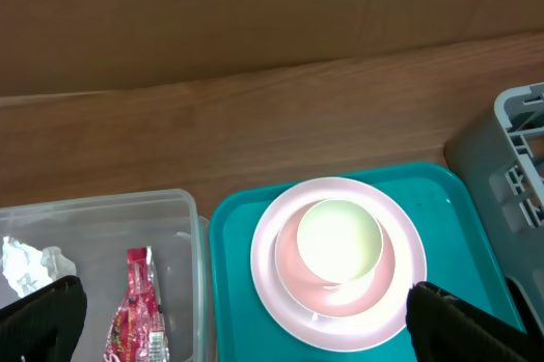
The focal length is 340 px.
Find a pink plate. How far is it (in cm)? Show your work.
Position in the image: (352, 334)
Edges: (301, 341), (370, 187)
Span in the image = √((370 - 301)² + (341 - 187)²) = 169 px
Real span ≈ 18.3 cm
Depth = focal length · real span / span in the image = 340 · 18.3 / 169 = 36.8 cm
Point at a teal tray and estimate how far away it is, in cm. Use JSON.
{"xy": [428, 191], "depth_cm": 40.1}
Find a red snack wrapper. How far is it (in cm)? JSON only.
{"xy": [137, 342], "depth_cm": 35.7}
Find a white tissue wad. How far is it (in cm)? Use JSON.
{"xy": [33, 268], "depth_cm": 36.2}
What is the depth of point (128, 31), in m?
0.438
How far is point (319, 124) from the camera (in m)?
0.459
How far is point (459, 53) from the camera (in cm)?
47.6
